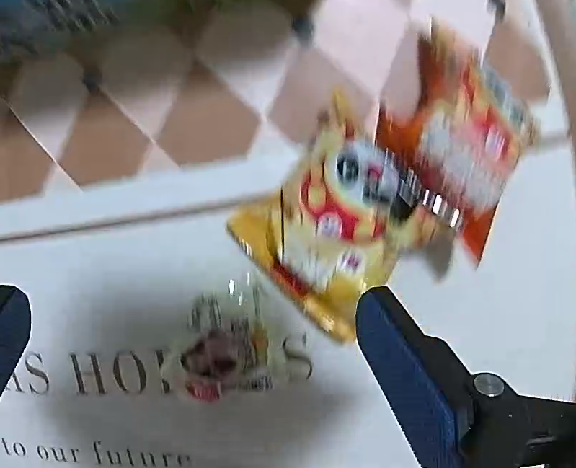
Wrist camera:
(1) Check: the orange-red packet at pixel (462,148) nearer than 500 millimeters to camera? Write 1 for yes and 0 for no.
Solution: 1
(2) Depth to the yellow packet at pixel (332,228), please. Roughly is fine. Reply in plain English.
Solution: From the look of it, the yellow packet at pixel (332,228) is 208 millimeters from the camera.
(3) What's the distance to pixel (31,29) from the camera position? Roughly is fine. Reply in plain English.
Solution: Pixel (31,29) is at a depth of 179 millimeters.
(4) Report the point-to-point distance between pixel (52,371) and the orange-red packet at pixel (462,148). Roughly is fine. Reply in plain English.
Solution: A string stretched from pixel (52,371) to the orange-red packet at pixel (462,148) would measure 267 millimeters.
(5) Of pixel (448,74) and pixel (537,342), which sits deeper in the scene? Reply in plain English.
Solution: Of pixel (448,74) and pixel (537,342), the more remote from the camera is pixel (537,342).
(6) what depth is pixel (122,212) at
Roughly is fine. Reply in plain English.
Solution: The depth of pixel (122,212) is 235 millimeters.
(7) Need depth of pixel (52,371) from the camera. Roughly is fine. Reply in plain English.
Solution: The range from the camera to pixel (52,371) is 247 millimeters.
